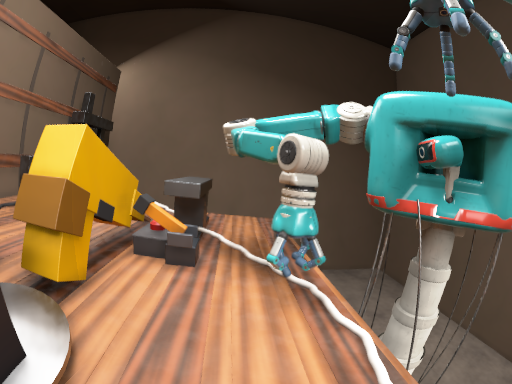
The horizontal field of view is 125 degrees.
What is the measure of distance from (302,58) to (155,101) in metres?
1.603

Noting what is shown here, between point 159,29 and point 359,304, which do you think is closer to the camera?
point 359,304

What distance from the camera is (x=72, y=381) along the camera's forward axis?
0.129 metres

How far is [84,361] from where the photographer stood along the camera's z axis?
0.537 ft

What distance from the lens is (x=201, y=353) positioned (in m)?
0.235

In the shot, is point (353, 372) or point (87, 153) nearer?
point (353, 372)

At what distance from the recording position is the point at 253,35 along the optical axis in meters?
2.130

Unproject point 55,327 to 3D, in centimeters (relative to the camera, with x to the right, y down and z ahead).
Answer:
(-23.0, 15.5, 16.6)

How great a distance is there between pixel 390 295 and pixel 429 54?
2484mm

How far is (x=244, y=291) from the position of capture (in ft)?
1.360

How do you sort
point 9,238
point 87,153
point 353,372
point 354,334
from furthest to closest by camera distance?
point 9,238 > point 87,153 > point 354,334 > point 353,372

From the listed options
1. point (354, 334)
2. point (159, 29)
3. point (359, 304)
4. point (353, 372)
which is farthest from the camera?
point (159, 29)

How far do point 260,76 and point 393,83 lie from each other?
5.434 ft

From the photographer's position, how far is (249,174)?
89.36 inches

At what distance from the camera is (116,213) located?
0.463 meters

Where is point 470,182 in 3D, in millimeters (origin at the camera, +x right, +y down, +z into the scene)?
(479, -21, 370)

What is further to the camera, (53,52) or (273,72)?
(273,72)

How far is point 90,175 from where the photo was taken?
1.131 ft

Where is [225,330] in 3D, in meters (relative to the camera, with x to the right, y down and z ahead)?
(-0.043, 0.197, 0.293)

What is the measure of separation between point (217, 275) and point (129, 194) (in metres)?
0.295

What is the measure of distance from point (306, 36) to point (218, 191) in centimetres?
196.3

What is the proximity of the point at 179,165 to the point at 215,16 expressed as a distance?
1.712 meters

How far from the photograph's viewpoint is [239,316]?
330 millimetres
